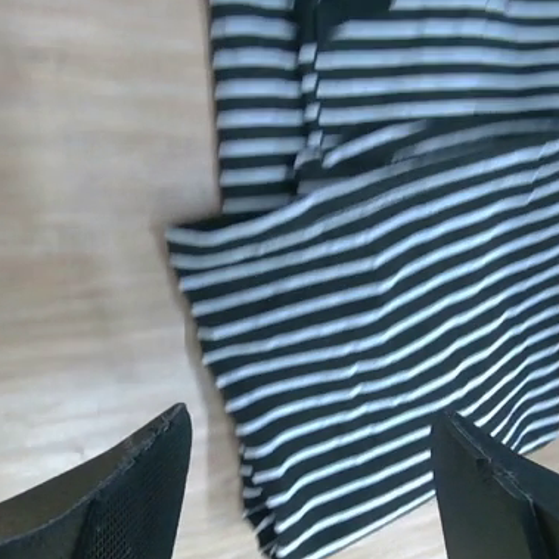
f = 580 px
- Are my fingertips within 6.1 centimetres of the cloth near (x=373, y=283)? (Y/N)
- N
